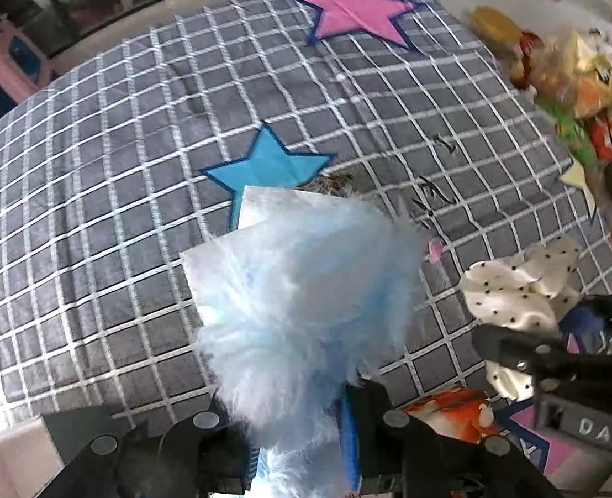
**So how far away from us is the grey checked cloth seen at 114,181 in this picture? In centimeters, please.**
approximately 31.8 cm

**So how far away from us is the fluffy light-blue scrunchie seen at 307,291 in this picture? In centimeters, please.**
approximately 7.6 cm

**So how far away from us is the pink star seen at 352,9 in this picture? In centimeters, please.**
approximately 41.2 cm

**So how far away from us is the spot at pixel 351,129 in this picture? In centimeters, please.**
approximately 34.7 cm

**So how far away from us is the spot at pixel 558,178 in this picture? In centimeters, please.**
approximately 33.9 cm

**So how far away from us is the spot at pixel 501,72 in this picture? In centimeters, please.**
approximately 38.6 cm

